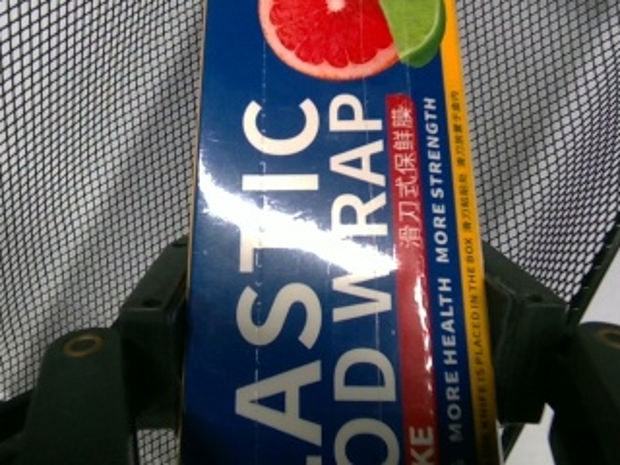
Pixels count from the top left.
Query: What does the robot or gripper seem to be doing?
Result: Holding a boxed household product
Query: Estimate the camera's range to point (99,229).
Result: approx. 18.8cm
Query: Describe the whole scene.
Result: A long blue box of plastic food wrap fills the middle of the view, with pictures of cut citrus fruit at its top and a yellow edge on its right. Dark gripper parts are on both sides of the box. Behind it is dark netting with a pale surface showing through.
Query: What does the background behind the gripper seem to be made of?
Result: Dark mesh netting
